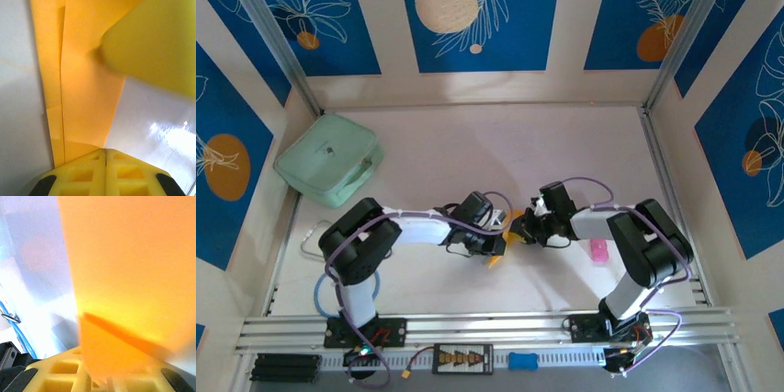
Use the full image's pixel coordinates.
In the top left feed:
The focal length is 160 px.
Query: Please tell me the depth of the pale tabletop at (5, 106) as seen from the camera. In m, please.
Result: 0.059 metres
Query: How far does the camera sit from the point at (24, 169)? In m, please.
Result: 0.068 metres
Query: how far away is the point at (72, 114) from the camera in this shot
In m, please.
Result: 0.075 metres
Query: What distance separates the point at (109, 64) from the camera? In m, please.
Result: 0.062 metres
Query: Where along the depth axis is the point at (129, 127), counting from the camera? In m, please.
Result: 0.106 metres
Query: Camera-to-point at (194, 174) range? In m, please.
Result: 0.212 metres
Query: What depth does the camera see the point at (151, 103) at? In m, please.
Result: 0.115 metres
